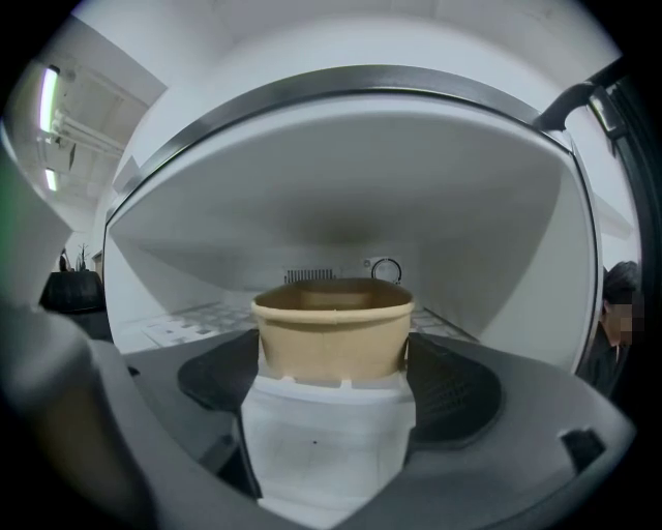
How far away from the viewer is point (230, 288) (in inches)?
10.43

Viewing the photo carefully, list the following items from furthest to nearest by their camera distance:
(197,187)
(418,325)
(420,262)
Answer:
(420,262) > (418,325) > (197,187)

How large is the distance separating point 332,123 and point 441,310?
0.658ft

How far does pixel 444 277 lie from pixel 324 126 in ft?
0.595

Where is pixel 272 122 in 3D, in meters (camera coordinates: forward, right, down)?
(0.065, -0.032, -0.075)

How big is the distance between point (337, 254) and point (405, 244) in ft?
0.336

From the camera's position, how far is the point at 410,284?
0.214 metres

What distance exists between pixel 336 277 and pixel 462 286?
0.537 feet

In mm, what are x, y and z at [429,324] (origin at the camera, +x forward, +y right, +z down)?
(142, 103, 66)

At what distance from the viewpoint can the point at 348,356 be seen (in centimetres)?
6.6

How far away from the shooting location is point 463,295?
117 mm

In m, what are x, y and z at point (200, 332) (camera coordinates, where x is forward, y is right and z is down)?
(0.131, -0.143, 0.077)

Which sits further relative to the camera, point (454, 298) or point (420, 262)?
point (420, 262)

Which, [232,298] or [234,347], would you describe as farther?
[232,298]

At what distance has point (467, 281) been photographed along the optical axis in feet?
0.373

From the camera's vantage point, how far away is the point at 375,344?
0.066 m

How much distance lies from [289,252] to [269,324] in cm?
18.9

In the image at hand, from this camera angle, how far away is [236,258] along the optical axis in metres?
0.261

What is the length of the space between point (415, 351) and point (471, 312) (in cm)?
8.6

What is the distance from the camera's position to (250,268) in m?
0.260

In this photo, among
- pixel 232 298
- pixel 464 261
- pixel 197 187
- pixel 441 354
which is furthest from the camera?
pixel 232 298

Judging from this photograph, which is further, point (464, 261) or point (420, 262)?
point (420, 262)

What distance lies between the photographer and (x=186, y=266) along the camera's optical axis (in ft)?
0.625
